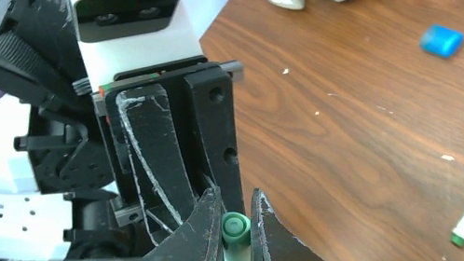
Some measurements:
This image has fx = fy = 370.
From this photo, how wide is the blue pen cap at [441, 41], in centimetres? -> Approx. 3.5 cm
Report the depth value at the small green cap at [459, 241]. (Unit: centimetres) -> Approx. 29.3 cm
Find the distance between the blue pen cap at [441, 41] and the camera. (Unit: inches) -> Approx. 13.8 in
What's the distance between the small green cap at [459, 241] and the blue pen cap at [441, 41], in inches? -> Approx. 7.5 in
